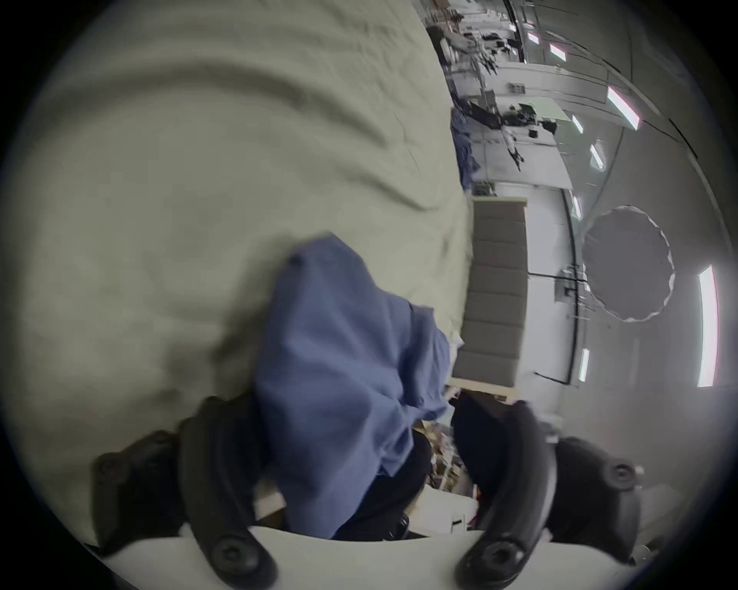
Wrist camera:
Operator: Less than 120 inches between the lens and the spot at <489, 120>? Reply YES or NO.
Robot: YES
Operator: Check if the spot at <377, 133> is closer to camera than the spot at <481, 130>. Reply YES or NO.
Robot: YES
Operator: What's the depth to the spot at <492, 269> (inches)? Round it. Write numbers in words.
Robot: Forty-three inches
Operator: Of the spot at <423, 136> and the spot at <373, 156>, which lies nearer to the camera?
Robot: The spot at <373, 156>
